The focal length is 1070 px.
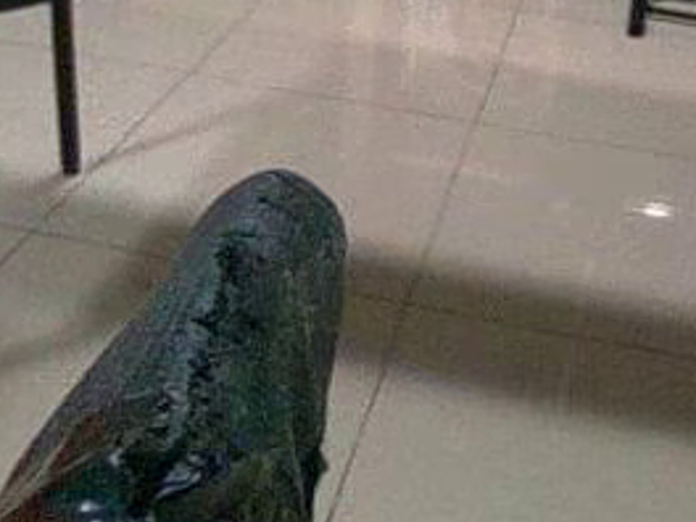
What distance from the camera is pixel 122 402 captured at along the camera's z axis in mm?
68

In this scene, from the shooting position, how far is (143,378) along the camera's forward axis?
0.069 meters

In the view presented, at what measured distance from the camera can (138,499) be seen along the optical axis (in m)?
0.062

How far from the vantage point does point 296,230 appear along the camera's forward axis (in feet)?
0.291

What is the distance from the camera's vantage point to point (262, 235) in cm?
8.5

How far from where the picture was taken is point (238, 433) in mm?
68

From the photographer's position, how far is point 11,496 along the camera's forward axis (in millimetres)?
65
